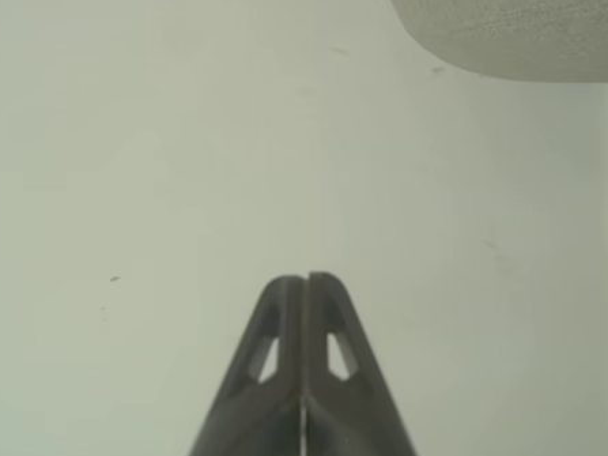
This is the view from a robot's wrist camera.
(1) How far away does pixel column 479, row 7 sit from the point where this was shot?
Solution: roughly 31.3 cm
(2) Give the depth of pixel column 19, row 377 relative to the camera.
Solution: roughly 64.7 cm
(3) What's the distance from my viewpoint to pixel column 26, row 338?
Solution: roughly 64.2 cm
(4) How far off is pixel column 37, row 387 from whoever took this picture?
Solution: roughly 65.1 cm
(5) I'd like to know the distance between pixel column 479, row 7 and pixel column 177, row 394.
Solution: roughly 49.4 cm
